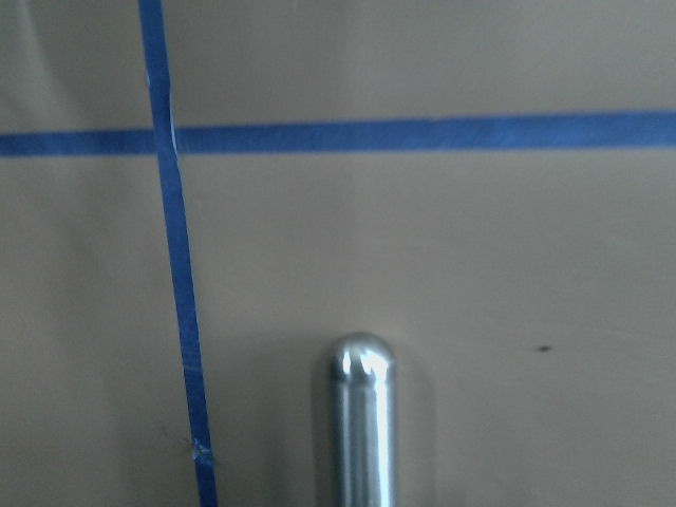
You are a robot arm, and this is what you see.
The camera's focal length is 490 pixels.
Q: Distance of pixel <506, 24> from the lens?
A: 5.4 in.
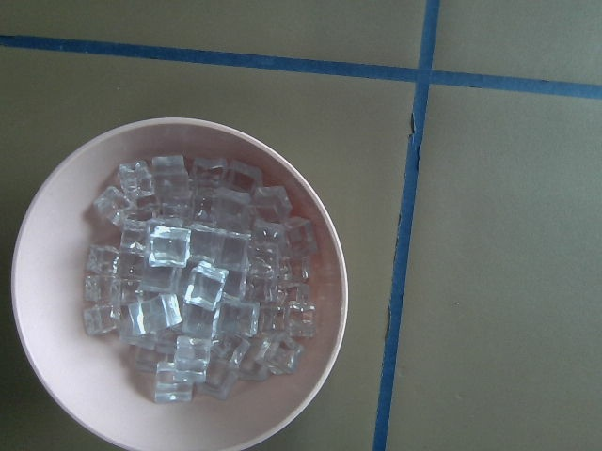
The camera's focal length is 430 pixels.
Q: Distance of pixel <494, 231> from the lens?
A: 13.1 in.
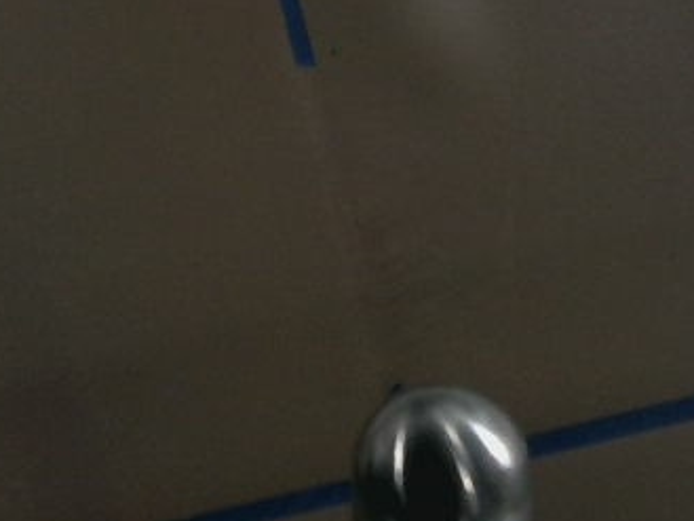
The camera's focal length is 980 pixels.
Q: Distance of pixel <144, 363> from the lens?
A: 17.4 in.
